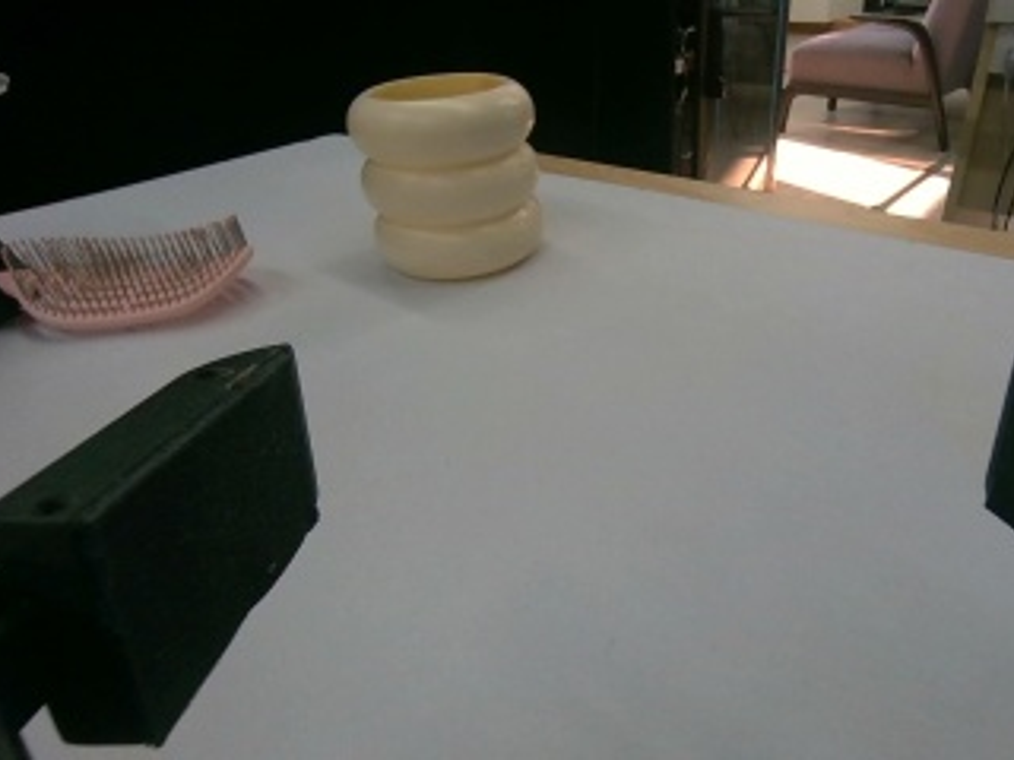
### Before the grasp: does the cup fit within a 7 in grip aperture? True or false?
True

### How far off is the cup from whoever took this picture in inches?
14.5

